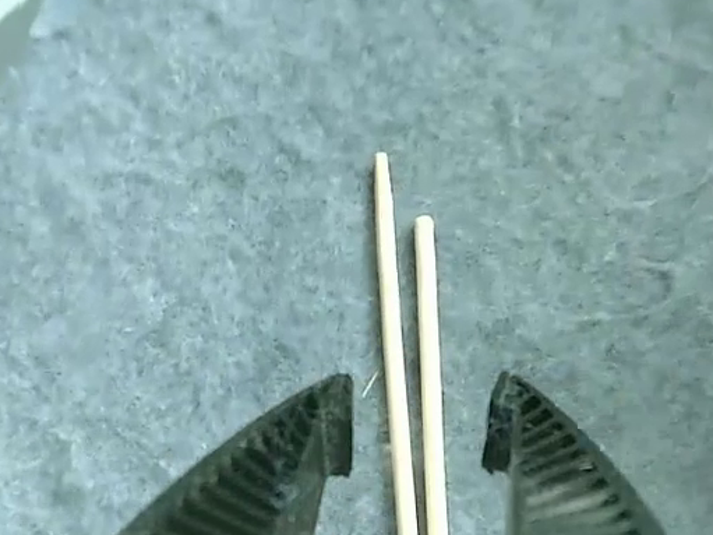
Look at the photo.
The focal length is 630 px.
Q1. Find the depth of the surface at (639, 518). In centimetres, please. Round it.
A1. It's 8cm away.

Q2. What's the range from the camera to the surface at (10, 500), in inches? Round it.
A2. 7in or so.

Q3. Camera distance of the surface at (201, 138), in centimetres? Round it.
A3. The surface at (201, 138) sits about 19cm away.

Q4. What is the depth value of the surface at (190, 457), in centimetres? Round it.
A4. Approximately 18cm.

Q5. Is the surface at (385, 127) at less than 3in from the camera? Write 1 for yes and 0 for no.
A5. 0

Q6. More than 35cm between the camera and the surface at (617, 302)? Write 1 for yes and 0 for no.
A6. 0

